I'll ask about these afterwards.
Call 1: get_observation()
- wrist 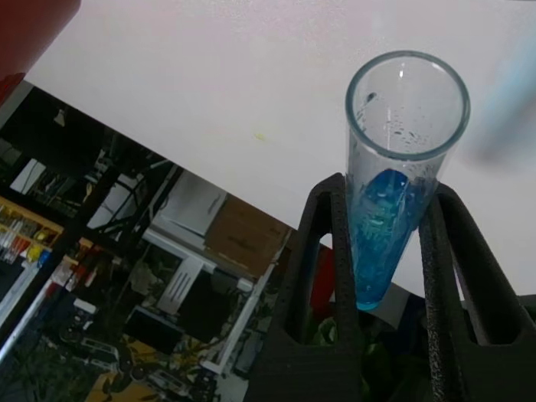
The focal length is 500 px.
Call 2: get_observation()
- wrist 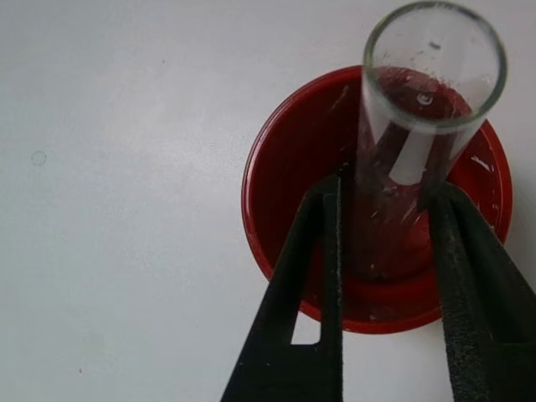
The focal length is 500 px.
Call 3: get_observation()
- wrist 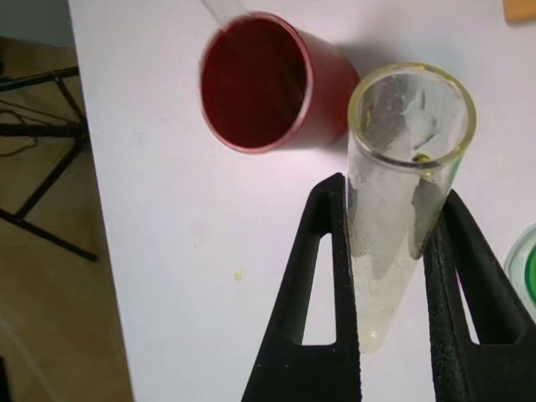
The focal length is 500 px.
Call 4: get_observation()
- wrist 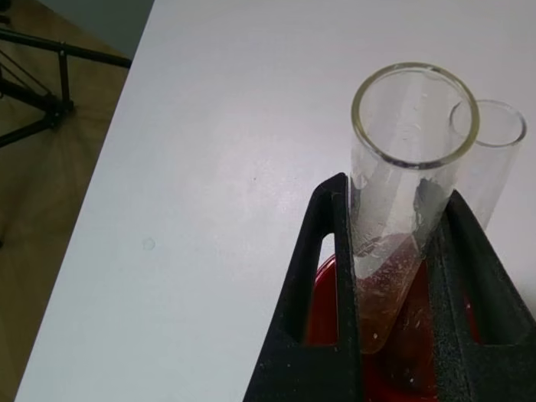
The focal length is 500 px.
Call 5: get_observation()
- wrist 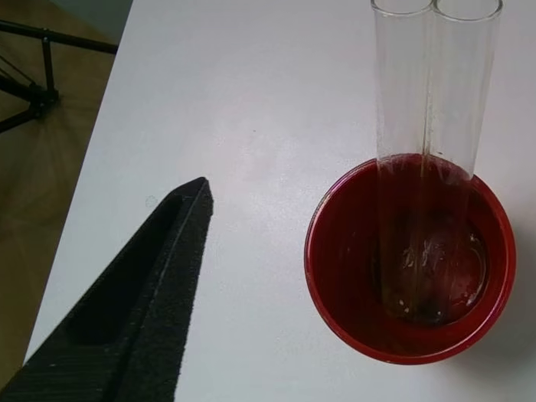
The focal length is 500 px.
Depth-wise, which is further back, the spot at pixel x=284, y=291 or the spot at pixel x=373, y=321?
the spot at pixel x=284, y=291
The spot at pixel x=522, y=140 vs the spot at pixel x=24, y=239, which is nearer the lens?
the spot at pixel x=522, y=140
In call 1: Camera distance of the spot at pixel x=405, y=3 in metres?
0.17 m
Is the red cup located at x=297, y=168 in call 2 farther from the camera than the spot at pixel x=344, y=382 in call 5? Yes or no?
no
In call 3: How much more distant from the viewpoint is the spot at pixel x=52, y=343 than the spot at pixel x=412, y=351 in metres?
1.55 m
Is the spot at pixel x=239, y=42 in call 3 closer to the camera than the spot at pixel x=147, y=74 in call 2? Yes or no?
no
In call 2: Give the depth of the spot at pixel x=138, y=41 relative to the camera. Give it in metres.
0.28 m
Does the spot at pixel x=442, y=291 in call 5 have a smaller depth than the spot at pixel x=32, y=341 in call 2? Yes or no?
yes
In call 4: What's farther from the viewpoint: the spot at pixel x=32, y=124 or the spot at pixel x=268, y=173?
the spot at pixel x=32, y=124
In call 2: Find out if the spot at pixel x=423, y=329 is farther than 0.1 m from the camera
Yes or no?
yes
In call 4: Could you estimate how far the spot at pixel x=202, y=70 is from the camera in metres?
0.36 m
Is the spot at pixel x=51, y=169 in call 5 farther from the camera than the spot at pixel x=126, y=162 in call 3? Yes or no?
yes
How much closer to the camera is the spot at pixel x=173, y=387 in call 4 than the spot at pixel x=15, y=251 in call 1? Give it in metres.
1.95 m
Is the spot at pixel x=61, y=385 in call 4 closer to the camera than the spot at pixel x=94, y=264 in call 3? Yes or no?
yes
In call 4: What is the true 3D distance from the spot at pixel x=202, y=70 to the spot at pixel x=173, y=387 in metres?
0.21 m
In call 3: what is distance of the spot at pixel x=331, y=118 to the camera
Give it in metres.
0.32 m
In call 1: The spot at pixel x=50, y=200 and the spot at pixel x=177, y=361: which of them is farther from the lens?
the spot at pixel x=177, y=361
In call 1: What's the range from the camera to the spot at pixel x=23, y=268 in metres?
2.48 m
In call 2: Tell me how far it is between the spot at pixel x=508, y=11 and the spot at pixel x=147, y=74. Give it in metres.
0.19 m
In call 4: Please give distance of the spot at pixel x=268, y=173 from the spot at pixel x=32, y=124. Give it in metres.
1.32 m
